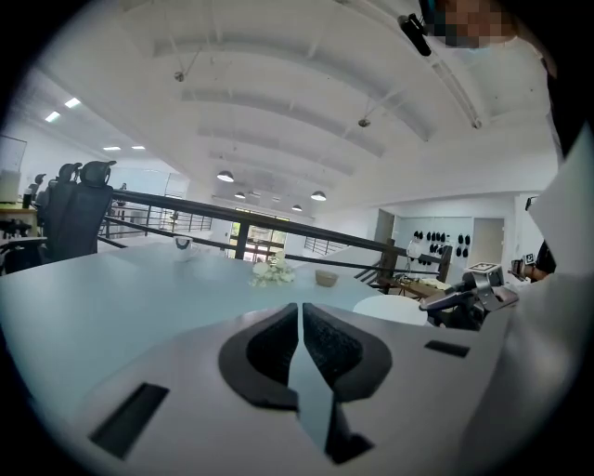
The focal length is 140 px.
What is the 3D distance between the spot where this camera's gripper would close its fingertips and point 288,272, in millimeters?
472

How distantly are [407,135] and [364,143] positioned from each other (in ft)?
3.734

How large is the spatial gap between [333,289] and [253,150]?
199.28 inches

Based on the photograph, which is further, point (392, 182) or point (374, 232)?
point (374, 232)

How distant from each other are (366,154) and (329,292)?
4.370 metres

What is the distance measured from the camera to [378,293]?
0.603m

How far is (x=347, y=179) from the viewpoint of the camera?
4924mm

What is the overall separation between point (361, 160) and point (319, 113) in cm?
192.0

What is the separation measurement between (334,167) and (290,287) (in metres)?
4.883

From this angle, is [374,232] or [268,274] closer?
[268,274]

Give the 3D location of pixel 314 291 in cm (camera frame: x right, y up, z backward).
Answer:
(6.2, -20.2, -50.4)

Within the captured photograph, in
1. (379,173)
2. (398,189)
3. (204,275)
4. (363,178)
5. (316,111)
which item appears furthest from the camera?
(363,178)

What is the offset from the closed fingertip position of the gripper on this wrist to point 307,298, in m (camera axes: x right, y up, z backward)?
(0.025, -0.146, -0.323)

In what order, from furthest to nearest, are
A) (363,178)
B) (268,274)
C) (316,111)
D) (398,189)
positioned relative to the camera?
1. (363,178)
2. (398,189)
3. (316,111)
4. (268,274)

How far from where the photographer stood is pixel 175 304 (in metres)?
0.228

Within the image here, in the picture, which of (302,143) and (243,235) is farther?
(302,143)

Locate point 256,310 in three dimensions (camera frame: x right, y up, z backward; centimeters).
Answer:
(-9.8, -17.4, -30.8)

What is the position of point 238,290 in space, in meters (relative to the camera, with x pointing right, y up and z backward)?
(-0.175, -0.156, -0.381)

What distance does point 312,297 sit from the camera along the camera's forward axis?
444mm

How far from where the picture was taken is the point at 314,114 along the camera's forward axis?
265.4 centimetres

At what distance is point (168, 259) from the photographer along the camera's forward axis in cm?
43.1

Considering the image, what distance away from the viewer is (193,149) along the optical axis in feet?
11.525

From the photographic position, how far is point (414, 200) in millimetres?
2595

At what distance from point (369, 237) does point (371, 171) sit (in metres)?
2.074

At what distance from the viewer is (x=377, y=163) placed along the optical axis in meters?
3.629

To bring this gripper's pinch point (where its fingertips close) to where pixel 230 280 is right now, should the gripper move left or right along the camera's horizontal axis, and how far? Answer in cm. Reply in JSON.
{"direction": "left", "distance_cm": 23.4}

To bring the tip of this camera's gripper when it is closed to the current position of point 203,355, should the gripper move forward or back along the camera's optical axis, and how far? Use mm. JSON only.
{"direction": "back", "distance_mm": 65}
